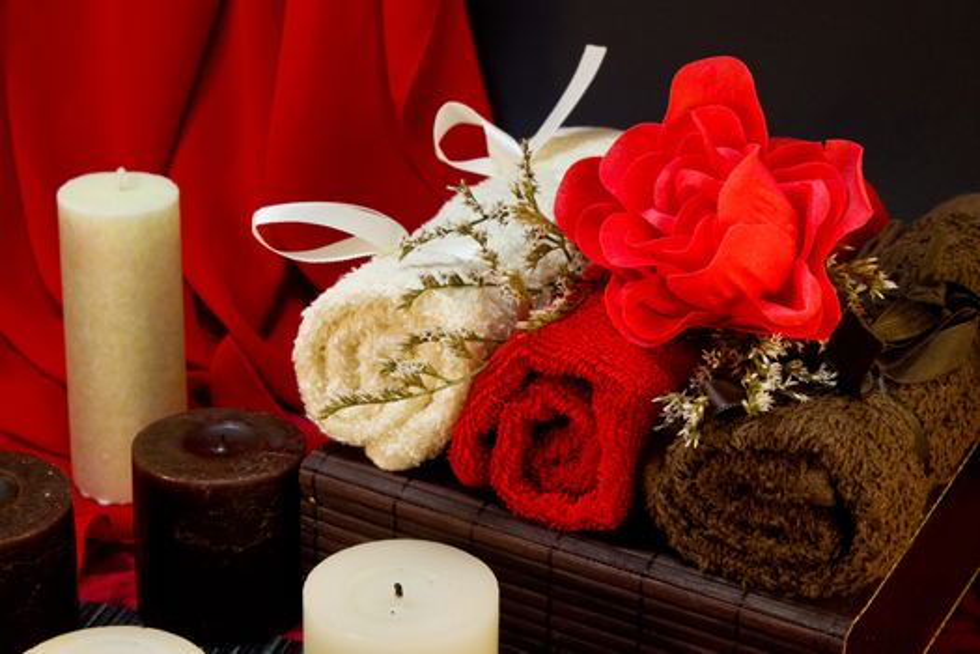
Looking through the camera, the cream rolled towel at (x=387, y=324) is about 1.104 m away.
The red rolled towel at (x=566, y=419) measures 0.081 m across.
The breadth of the white pillar candle at (x=118, y=318) is about 0.060 m.
Lengthwise, the brown candle at (x=217, y=524) comes in at around 0.109 m.
To grasp the dried flower sprig at (x=478, y=279), the gripper must open about 0.067 m.
